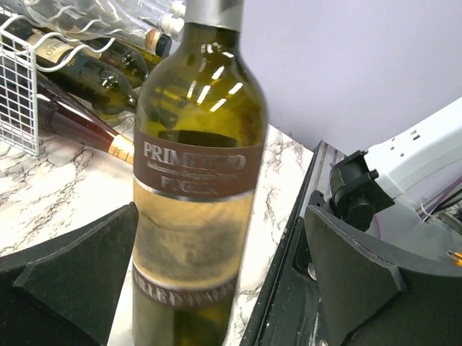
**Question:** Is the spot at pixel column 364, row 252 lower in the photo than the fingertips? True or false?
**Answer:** True.

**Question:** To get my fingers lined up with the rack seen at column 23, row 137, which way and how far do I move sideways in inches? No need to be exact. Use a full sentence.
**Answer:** The lateral shift required before the jaws line up with the rack is 10 in to the left.

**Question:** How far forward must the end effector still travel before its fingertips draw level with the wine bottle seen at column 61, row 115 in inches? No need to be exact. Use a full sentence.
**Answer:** Along where the gripper points, the separation between its tips and the wine bottle seen at column 61, row 115 is 8 in.

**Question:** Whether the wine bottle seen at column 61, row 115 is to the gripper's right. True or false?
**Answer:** false

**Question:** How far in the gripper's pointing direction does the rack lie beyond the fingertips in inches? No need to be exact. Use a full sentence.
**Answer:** Depth-wise, along the approach, the rack lies in front of the fingers by 7 in.

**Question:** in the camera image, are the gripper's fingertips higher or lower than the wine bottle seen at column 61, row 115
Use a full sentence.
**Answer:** The gripper's fingertips are lower in the camera image.

